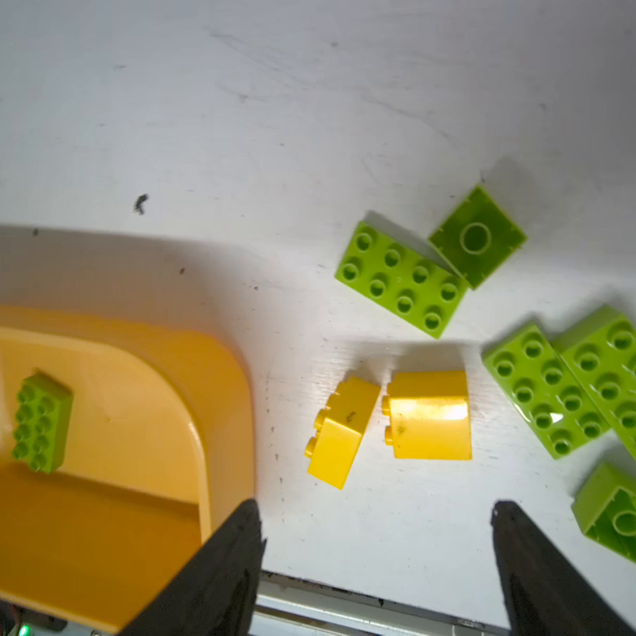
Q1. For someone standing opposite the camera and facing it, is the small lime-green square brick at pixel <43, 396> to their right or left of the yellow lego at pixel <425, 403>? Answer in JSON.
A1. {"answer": "right"}

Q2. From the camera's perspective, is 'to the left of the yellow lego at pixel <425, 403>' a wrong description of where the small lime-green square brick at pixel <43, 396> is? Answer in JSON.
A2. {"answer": "no"}

